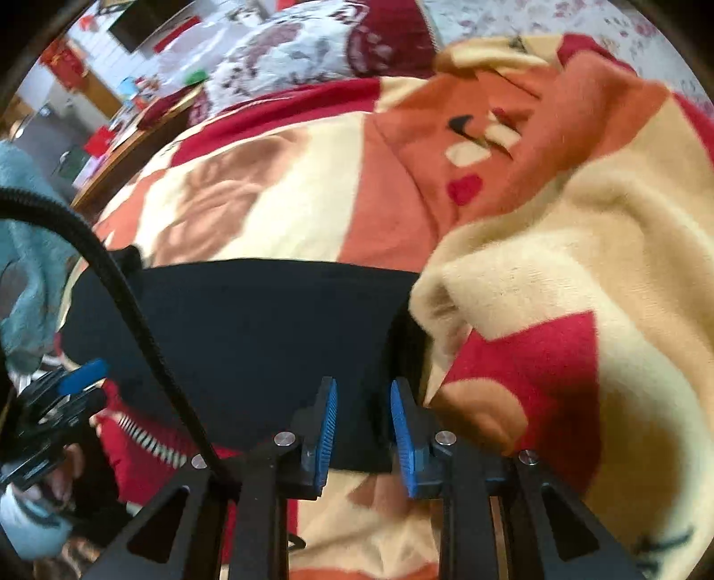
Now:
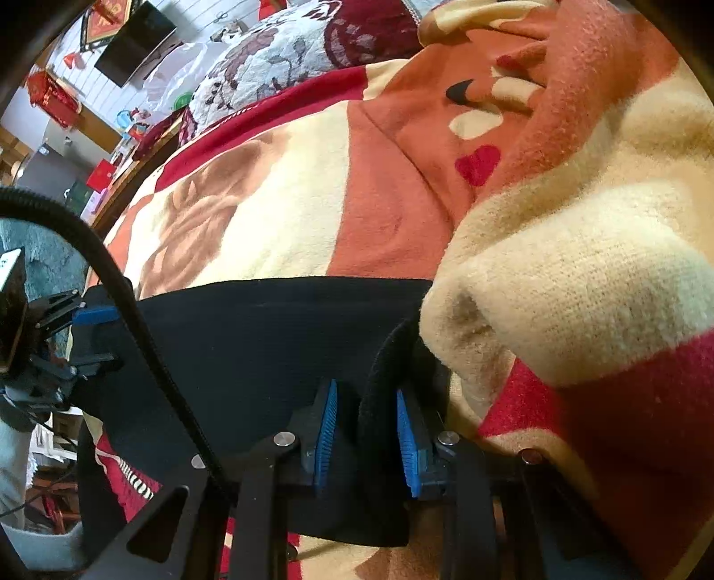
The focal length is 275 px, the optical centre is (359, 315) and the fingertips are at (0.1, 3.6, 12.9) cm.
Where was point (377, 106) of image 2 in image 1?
[388, 122]
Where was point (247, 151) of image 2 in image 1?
[270, 145]
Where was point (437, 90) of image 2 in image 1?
[442, 115]
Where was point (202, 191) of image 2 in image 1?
[223, 174]
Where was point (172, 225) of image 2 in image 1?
[190, 202]
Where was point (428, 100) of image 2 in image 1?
[432, 122]
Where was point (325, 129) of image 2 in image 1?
[342, 137]
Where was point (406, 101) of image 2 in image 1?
[414, 122]
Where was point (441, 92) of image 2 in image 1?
[444, 119]
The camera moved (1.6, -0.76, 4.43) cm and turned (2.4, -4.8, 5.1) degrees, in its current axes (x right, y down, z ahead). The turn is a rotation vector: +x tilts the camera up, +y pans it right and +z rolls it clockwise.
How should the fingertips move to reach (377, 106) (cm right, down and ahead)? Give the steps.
Same point in image 1: (388, 122)
Lens distortion: too large to triangulate
Estimated depth ≈ 18.1 cm
Right of the camera ≈ 1.5 cm
Down from the camera ≈ -17.6 cm
Offset = (right, down, depth) - fingertips = (1.5, -17.6, 18.1) - (0.1, 3.6, 12.9) = (1.4, -21.2, 5.2) cm
Would the fingertips close on that exact spot? no
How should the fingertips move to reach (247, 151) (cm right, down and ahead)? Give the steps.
Same point in image 1: (270, 145)
Lens distortion: significant, but it mostly cancels in the depth
Corrected for the turn = (270, 145) rotated by (-2.4, 4.8, -5.1) degrees = (283, 172)
Parallax in x = 283 - 247 = 36 px
Pixels from centre = 283 - 359 = -76 px
Depth = (focal length × move right - pixels from centre × move ahead) / parallax = (275 × 1.6 - (-76) × 4.43) / 36 = (440 - (-336.68)) / 36 = 776.68 / 36 = 21.6 cm
Right of the camera ≈ -10.8 cm
Down from the camera ≈ -16.0 cm
Offset = (right, down, depth) - fingertips = (-10.8, -16.0, 21.6) - (0.1, 3.6, 12.9) = (-10.9, -19.6, 8.7) cm
Would the fingertips close on that exact spot? no
